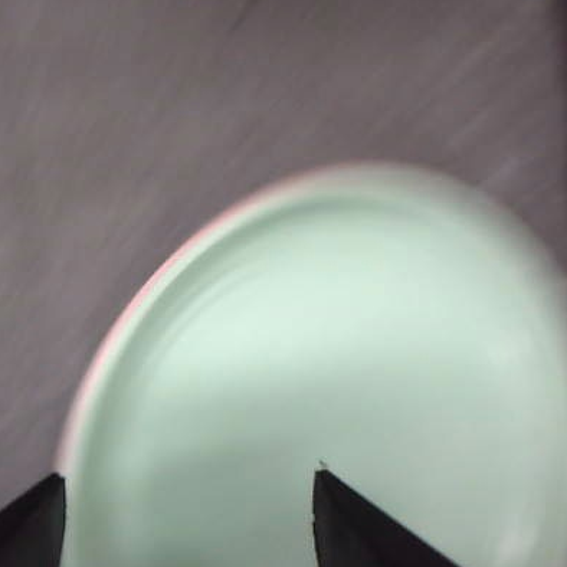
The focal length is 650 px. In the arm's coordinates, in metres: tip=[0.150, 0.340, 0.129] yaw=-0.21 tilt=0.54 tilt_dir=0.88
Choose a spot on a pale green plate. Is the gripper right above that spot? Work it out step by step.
Pale green plate: pixel (367, 320)
Spot straight below the gripper: (108, 453)
Error right in the picture ≈ 0.099 m
Error up in the picture ≈ 0.051 m
Picture right, in the arm's axes = (cos(yaw), sin(yaw)) = (cos(-0.21), sin(-0.21)) = (0.978, -0.208)
Picture up, in the arm's axes = (-sin(yaw), cos(yaw)) = (0.208, 0.978)
Move = error right × picture right + error up × picture up = 0.099 × (0.978, -0.208) + 0.051 × (0.208, 0.978) = (0.107, 0.029) m
Target = tip + move = (0.150, 0.340) + (0.107, 0.029) = (0.257, 0.369) m
Length of the move = √(0.107² + 0.029²) = 0.111 m
Lined up (within 0.02 m)? 0.111 ≥ 0.02, so no
